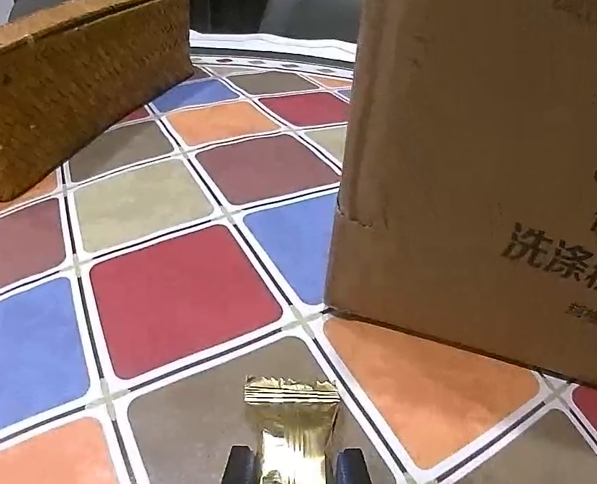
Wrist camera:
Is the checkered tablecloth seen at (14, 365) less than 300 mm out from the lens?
yes
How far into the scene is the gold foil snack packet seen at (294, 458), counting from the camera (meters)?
The depth is 0.112 m.
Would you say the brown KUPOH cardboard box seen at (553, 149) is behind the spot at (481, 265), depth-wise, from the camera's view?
no
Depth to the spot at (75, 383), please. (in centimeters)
The depth is 13.5 cm.
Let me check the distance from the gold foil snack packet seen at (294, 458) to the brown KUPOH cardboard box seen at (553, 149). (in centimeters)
The distance is about 10.9 cm.
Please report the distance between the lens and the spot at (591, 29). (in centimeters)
Roughly 7.8 cm.
